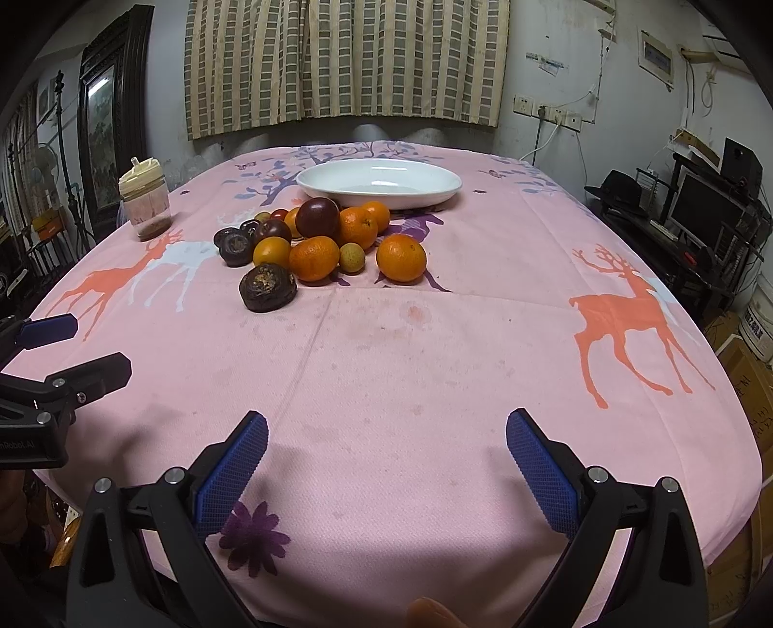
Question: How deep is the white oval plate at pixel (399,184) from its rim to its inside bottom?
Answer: 3.0 centimetres

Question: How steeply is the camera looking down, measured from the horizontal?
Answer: 39 deg

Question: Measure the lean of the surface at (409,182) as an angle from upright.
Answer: 81 deg

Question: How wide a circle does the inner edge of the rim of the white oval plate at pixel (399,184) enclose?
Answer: 24.1 centimetres

